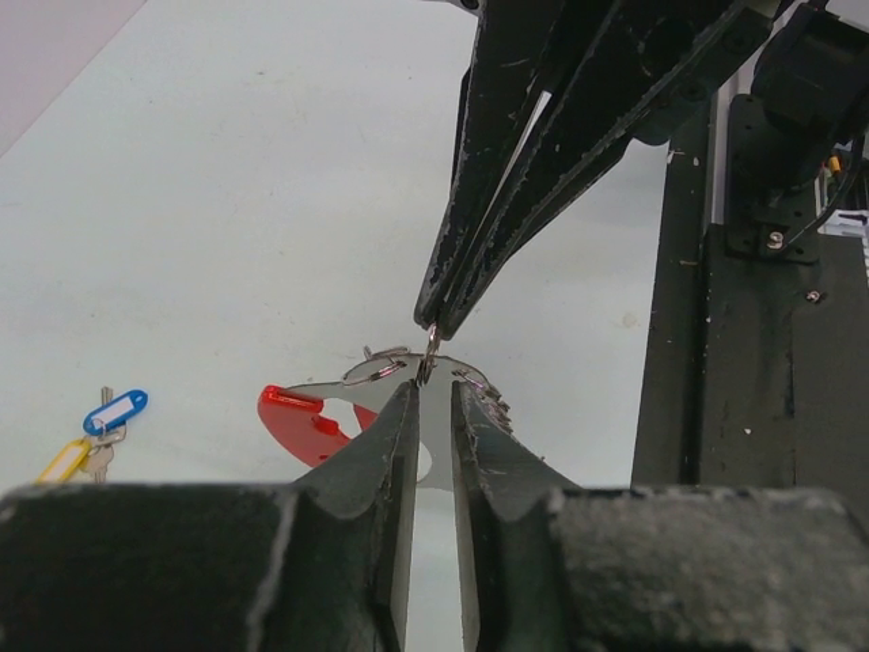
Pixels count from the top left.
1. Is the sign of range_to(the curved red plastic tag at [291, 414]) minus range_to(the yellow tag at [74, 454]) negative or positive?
negative
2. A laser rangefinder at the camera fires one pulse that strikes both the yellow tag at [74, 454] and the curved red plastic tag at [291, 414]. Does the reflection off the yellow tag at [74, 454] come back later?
yes
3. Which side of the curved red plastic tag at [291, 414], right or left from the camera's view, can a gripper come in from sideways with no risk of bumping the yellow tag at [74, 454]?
right
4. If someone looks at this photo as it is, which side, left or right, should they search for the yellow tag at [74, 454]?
left
